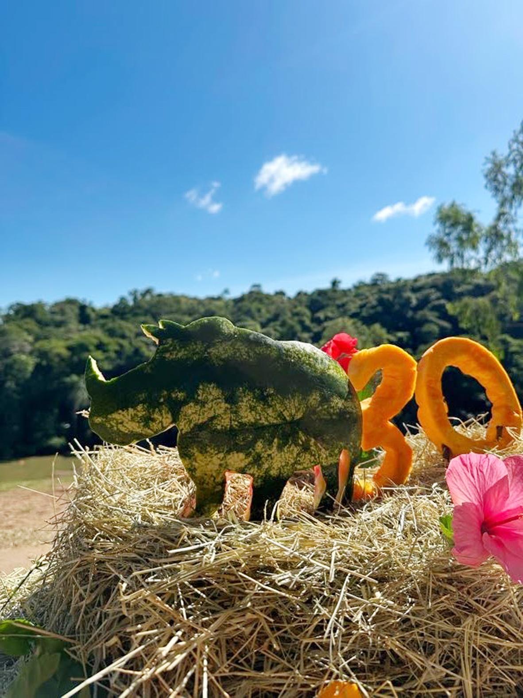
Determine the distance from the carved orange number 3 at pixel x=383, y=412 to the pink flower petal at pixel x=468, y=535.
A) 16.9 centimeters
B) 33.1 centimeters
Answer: B)
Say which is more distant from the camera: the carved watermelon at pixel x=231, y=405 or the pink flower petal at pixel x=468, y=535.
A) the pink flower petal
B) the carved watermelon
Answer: B)
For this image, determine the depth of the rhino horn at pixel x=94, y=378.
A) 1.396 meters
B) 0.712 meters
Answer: B)
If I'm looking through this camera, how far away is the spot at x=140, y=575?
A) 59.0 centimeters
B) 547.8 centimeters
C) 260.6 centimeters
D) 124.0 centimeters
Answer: A)
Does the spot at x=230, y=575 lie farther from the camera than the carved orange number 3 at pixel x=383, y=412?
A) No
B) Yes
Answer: A)
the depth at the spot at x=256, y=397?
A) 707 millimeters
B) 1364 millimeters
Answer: A)
